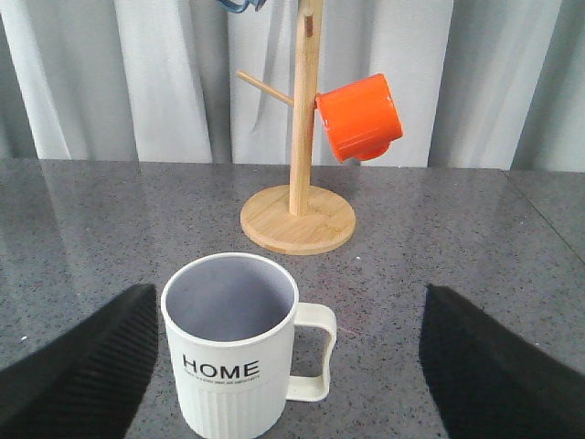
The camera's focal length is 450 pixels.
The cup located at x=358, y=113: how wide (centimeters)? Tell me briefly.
The real width of the cup located at x=358, y=113 is roughly 6.7 centimeters.
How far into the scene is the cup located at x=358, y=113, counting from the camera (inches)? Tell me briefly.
The depth of the cup located at x=358, y=113 is 16.6 inches.
